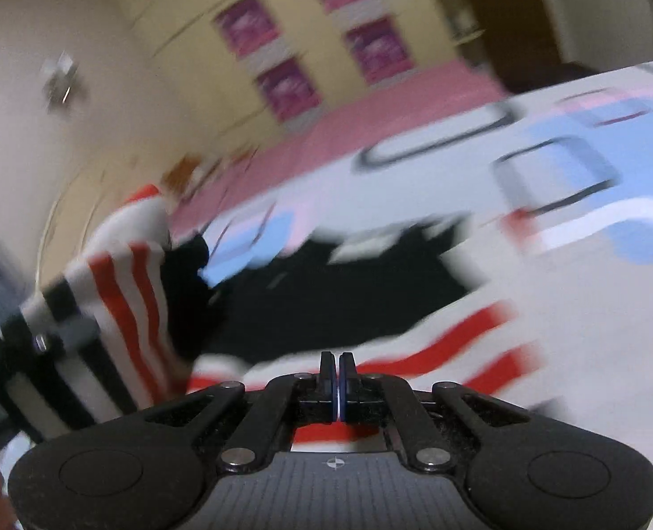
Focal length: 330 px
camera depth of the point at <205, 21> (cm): 197
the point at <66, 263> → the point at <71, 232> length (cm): 17
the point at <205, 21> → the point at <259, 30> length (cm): 47
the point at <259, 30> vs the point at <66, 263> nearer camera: point at <66, 263>
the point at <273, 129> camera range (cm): 259
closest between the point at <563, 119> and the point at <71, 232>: point at <563, 119>
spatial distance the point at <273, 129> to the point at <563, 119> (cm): 259
